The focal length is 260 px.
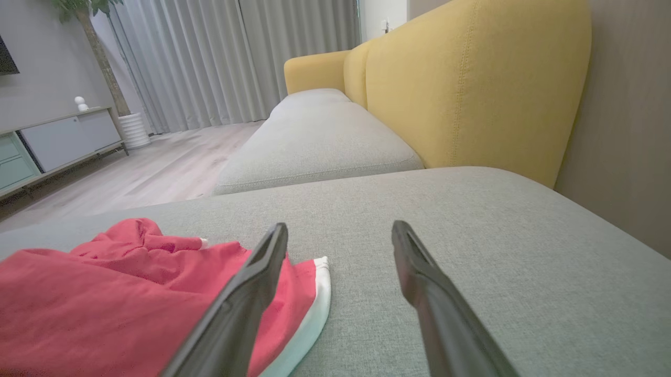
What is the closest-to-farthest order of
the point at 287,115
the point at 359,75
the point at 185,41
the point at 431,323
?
the point at 431,323 < the point at 287,115 < the point at 359,75 < the point at 185,41

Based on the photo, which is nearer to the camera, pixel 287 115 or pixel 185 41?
pixel 287 115

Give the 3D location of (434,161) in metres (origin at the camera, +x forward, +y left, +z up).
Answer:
(0.667, -0.254, 0.124)

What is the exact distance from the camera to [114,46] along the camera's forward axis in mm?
2938

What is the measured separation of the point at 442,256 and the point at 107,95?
12.991 ft

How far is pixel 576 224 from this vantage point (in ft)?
0.940

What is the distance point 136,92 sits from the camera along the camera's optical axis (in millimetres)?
3294

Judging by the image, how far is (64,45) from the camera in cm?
232.4

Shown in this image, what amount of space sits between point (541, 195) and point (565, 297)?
0.659ft

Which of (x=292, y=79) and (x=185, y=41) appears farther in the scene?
(x=185, y=41)

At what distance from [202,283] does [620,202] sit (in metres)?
0.766

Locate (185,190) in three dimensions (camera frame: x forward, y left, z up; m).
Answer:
(1.547, 0.910, 0.112)

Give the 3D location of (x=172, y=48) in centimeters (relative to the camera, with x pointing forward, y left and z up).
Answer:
(315.6, 205.1, 202.3)

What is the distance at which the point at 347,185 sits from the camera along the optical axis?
1.442 feet

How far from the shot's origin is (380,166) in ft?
2.128

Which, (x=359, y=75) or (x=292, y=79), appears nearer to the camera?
(x=359, y=75)

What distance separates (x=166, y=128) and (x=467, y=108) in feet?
13.533

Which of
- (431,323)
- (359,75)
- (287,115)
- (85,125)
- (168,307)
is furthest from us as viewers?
(85,125)

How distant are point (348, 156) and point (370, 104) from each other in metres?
0.916

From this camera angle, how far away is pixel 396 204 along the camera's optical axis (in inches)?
13.96

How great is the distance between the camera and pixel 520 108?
544mm

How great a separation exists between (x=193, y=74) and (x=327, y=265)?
399.5cm

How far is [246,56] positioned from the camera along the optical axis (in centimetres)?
325.9
